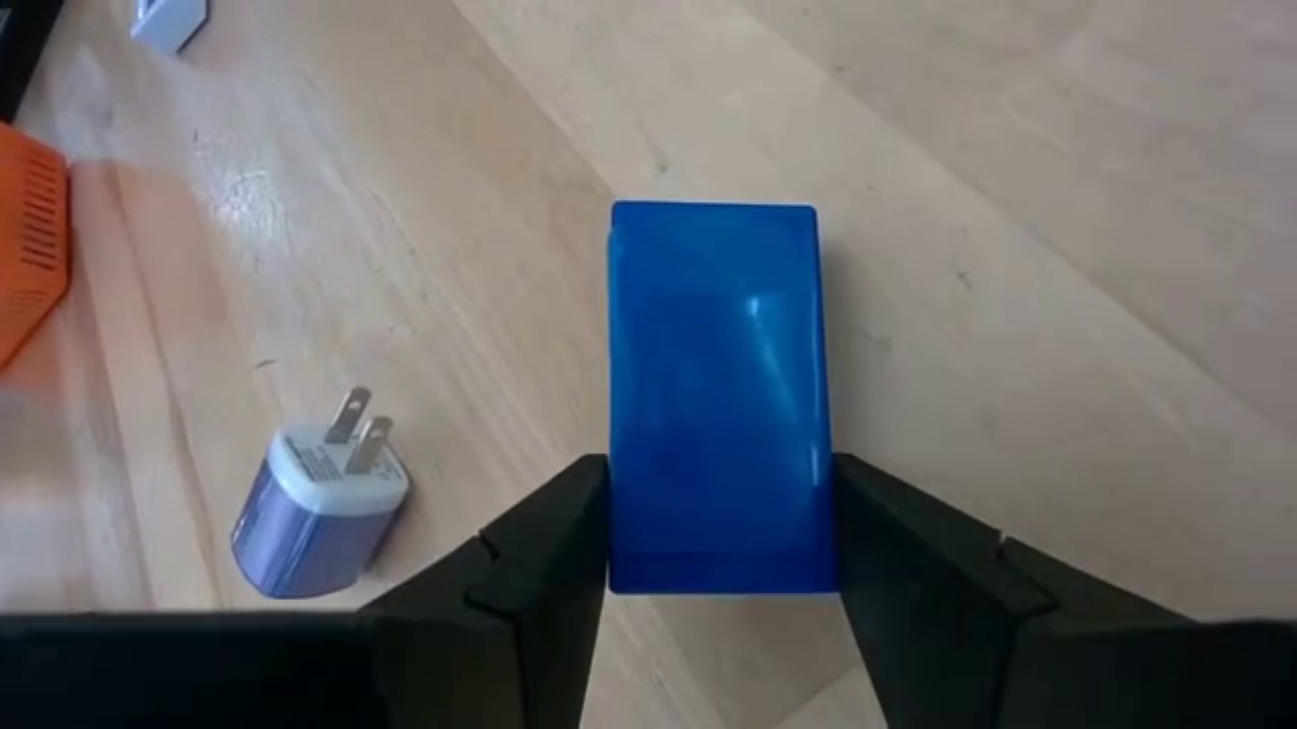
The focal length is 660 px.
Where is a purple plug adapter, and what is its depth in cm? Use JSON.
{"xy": [319, 511], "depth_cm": 15.8}
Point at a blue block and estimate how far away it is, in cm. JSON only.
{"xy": [720, 395], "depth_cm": 10.1}
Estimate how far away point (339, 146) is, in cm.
21.7
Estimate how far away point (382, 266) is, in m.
0.20
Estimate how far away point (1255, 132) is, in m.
0.09
